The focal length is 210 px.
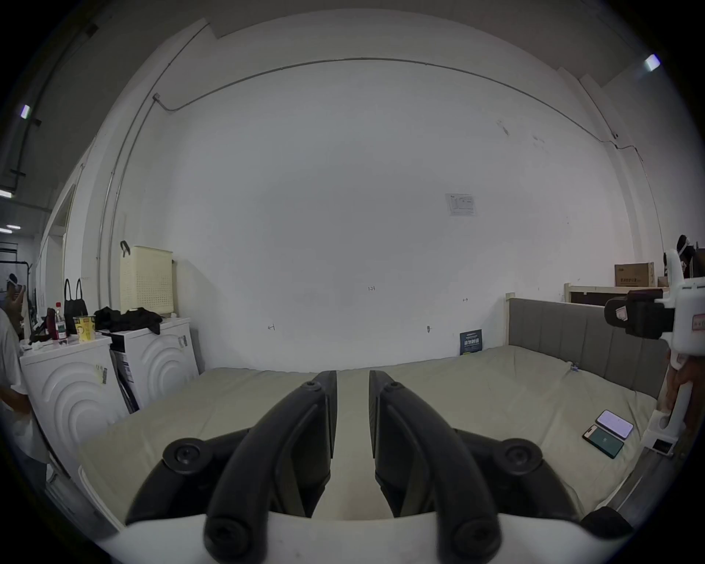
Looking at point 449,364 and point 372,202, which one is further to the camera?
point 372,202

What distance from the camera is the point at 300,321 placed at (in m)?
1.241

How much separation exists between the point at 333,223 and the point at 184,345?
4.171ft

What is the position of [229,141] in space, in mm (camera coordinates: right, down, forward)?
(-1005, -1158, 1252)

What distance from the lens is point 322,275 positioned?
1.244m

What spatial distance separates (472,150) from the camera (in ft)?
4.092

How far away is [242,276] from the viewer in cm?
124.8

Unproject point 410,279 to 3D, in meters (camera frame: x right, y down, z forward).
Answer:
(0.352, -0.017, 1.242)

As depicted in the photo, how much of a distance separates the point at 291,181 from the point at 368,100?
3.148 feet

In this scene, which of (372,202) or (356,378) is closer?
(356,378)

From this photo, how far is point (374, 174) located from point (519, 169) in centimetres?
132.6

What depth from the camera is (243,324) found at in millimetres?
1244

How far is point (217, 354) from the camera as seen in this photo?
4.076 ft

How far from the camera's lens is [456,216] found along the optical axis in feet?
4.083

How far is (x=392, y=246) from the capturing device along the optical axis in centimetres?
124.4

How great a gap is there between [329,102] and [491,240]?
162.7 centimetres

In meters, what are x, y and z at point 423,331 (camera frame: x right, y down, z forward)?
(0.441, 0.302, 1.237)

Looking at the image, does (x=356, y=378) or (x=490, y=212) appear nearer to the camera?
(x=356, y=378)

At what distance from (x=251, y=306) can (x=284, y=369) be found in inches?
18.20

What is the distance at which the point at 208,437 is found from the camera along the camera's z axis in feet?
1.562

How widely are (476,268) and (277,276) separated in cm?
129.9
